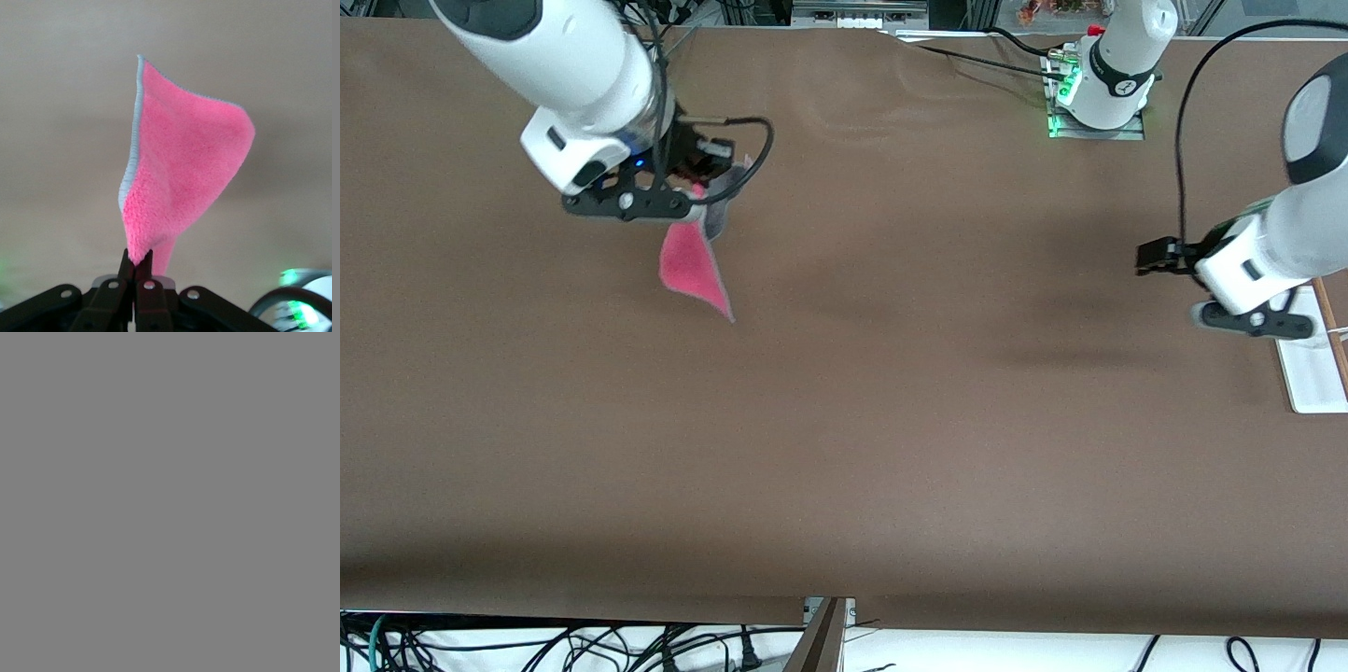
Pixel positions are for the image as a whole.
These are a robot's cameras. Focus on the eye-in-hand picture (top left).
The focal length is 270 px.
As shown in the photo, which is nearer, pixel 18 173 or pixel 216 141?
pixel 216 141

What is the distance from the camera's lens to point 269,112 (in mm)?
535

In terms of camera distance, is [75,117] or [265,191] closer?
[75,117]

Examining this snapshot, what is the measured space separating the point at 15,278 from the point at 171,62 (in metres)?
0.734

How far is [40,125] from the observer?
0.576m

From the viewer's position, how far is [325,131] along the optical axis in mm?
540

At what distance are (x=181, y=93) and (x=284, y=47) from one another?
40.8 centimetres

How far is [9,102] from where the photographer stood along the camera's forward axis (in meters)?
0.561

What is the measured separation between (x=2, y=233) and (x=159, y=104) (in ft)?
2.373

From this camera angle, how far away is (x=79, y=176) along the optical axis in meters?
0.617

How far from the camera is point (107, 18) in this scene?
489mm

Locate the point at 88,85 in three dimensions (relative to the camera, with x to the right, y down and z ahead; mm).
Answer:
(-158, -164, 537)

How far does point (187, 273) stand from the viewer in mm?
710

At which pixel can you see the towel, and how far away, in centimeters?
(183, 166), 16.4 centimeters

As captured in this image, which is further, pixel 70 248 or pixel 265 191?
pixel 70 248

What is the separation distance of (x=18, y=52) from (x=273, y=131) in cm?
53.4

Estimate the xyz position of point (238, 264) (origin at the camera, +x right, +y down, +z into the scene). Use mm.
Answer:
(185, 252, 688)

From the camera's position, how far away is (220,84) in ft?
1.710
